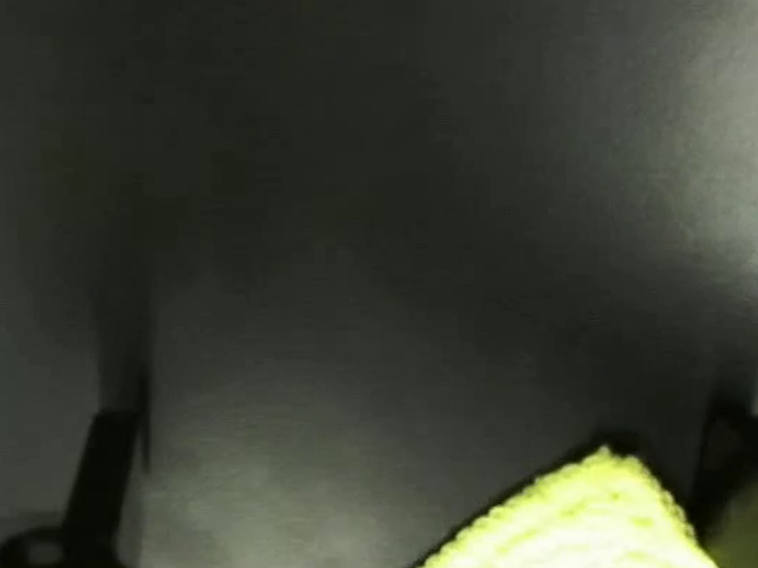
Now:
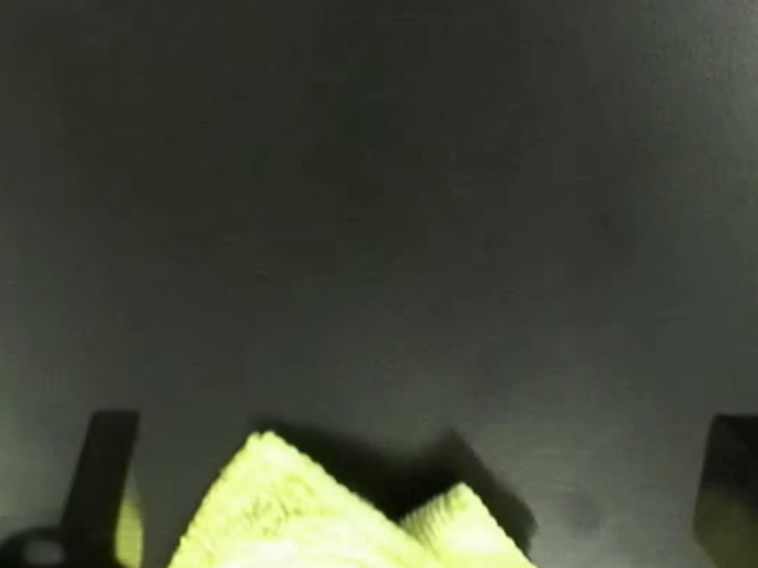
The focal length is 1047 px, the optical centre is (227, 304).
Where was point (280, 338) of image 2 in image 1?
[679, 364]
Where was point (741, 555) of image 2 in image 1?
on the gripper
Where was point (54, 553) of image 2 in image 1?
on the gripper
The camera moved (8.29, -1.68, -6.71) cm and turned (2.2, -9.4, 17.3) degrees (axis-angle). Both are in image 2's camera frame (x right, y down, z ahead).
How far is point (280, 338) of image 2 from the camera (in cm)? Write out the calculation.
In image 1: (679, 364)
Lens distortion: small
Without the rotation = (679, 364) rotated by (-2.2, 9.4, -17.3) degrees = (902, 234)
Disparity in x = 902 - 280 = 622 px
Pixels from centre = 902 - 227 = 675 px
Depth = (focal length * move right - pixels from centre * move ahead) / disparity = (1047 * 8.29 - 675 * (-6.71)) / 622 = (8679.63 - (-4529.25)) / 622 = 13208.88 / 622 = 21.2 cm
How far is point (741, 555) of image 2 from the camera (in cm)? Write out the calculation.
In image 1: it moves with the camera, so can't triangulate
Estimated depth ~ 14.9 cm
